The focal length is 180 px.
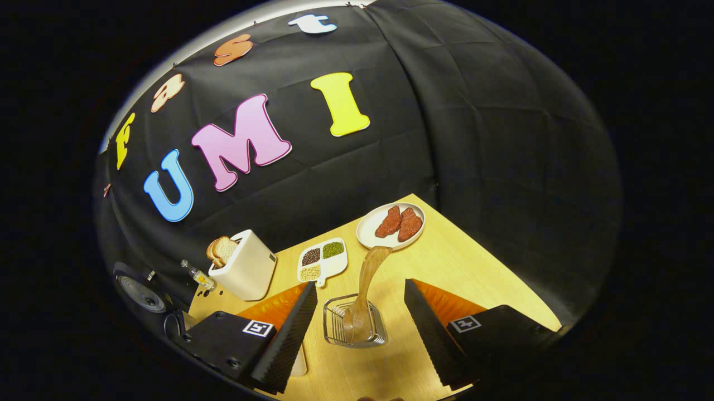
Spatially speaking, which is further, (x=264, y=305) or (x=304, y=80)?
(x=304, y=80)

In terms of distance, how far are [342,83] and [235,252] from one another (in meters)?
0.781

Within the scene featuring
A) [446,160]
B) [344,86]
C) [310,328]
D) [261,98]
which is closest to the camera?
[310,328]

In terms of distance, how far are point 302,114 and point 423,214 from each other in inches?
22.60

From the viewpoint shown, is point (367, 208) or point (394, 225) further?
point (367, 208)

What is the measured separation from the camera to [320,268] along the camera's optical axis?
1.483 feet

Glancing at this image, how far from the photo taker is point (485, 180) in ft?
2.156

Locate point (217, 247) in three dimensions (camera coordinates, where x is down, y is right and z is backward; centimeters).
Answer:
(13.5, -39.3, -37.1)

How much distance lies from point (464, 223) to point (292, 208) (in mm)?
876

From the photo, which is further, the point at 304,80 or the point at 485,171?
the point at 485,171

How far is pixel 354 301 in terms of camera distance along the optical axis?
236mm

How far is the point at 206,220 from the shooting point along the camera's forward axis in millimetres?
559

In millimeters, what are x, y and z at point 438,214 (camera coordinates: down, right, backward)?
(33, 237, -499)

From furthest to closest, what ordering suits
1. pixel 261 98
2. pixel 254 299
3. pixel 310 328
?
pixel 261 98 → pixel 254 299 → pixel 310 328

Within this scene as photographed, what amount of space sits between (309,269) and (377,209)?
0.306 m

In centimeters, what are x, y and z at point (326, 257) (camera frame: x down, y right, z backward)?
(17.1, -9.4, -49.3)

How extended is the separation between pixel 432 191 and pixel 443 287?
2.280 feet

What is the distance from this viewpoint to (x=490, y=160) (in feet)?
1.927

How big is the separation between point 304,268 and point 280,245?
31.0cm

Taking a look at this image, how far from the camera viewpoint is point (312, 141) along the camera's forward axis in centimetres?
61.8

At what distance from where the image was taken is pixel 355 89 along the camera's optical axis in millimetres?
589

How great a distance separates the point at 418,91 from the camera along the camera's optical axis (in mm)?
641

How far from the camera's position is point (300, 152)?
619 millimetres
